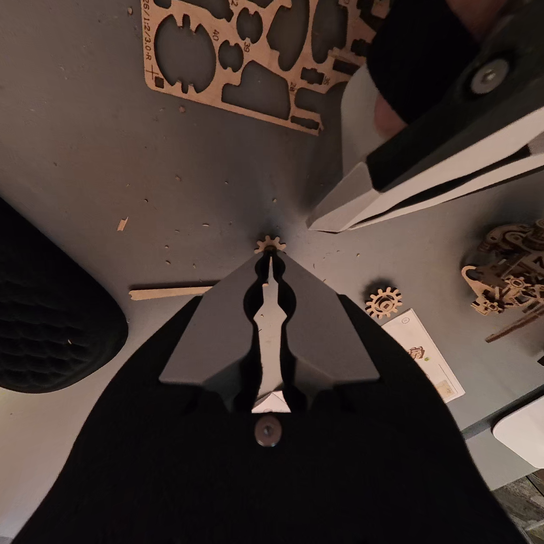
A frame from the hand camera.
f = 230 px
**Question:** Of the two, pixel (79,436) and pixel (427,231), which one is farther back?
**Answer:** Between pixel (79,436) and pixel (427,231), the more distant from the lens is pixel (427,231).

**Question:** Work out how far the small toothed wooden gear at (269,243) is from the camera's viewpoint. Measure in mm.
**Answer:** The photo places the small toothed wooden gear at (269,243) at a depth of 160 millimeters.

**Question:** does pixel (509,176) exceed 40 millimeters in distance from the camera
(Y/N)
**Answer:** Y.

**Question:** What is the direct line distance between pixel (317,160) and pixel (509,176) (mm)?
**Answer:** Pixel (317,160) and pixel (509,176) are 91 millimeters apart.

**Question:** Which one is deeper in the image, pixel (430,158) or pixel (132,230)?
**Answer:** Between pixel (132,230) and pixel (430,158), the greater distance from the camera belongs to pixel (132,230).

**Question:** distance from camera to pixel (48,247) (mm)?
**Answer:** Seen from the camera, pixel (48,247) lies at a depth of 152 millimeters.

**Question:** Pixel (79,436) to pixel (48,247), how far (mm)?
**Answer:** Going straight from pixel (79,436) to pixel (48,247) covers 153 millimeters.

